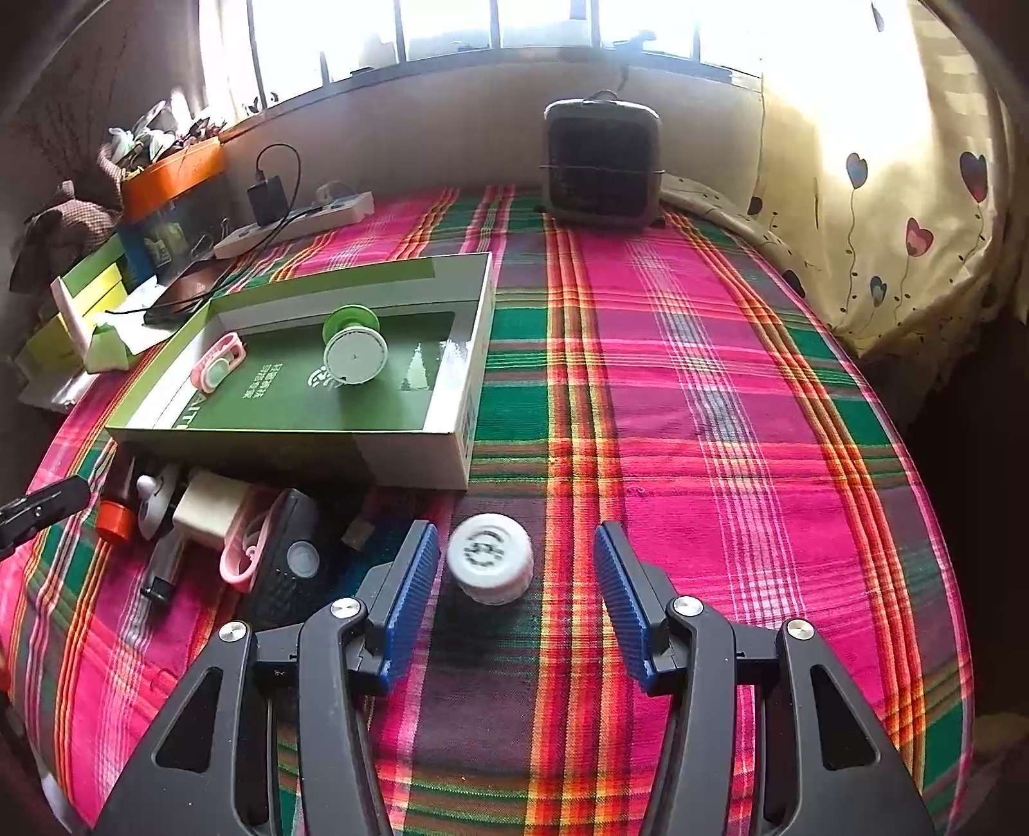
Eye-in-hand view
Order the green-and-white spool and the green box lid by distance to the camera: which is closest?
A. the green box lid
B. the green-and-white spool

A

I'd like to know the distance between the pink clip at pixel (219, 364) and the small white jar at pixel (491, 558).
A. 234 millimetres
B. 132 millimetres

A

Work out which of the pink clip and the white charger plug is closer to the camera.
A. the pink clip
B. the white charger plug

B

The small white jar and the grey heater: which is further from the camera?
A. the grey heater
B. the small white jar

A

Find the true width of the small white jar.
A. 45 millimetres
B. 27 millimetres

B

